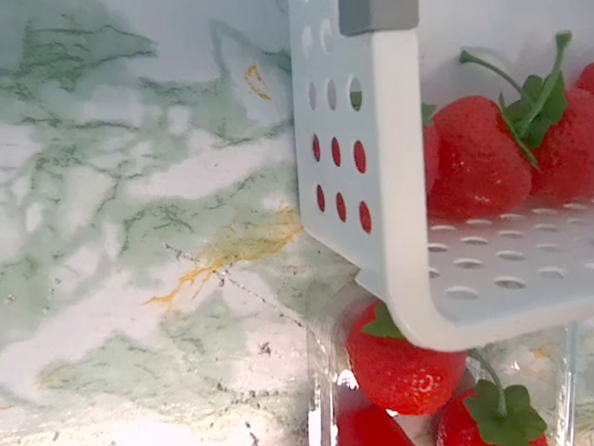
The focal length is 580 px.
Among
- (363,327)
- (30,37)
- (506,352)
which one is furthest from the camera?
(506,352)

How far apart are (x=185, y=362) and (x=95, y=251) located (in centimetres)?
4.7

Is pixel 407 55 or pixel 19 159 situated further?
pixel 19 159

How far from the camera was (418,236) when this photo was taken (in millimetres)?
125

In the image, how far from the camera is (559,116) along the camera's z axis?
207 millimetres

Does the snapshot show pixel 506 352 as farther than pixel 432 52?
Yes

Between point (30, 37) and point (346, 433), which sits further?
point (346, 433)

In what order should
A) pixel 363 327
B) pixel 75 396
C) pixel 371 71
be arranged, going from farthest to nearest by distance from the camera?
pixel 363 327 > pixel 75 396 > pixel 371 71

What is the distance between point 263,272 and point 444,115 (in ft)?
0.26

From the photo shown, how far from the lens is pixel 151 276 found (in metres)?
0.19

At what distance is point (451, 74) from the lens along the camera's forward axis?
0.22 m

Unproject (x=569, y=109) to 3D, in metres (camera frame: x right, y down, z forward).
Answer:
(0.094, -0.038, 0.210)

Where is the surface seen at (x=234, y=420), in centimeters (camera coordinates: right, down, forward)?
(-2.3, 6.5, 20.8)

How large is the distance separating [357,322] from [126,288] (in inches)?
3.32

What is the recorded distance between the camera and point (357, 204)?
0.14 m

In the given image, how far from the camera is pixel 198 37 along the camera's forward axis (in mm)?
181

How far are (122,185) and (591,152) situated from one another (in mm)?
158

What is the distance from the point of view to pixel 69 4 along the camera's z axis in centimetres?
16.4

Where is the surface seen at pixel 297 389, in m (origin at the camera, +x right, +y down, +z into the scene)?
(0.000, 0.056, 0.217)

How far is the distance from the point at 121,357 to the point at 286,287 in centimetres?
6.0

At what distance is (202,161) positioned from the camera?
0.19 m

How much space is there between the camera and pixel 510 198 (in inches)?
7.76

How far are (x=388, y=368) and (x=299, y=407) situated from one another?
0.04 meters
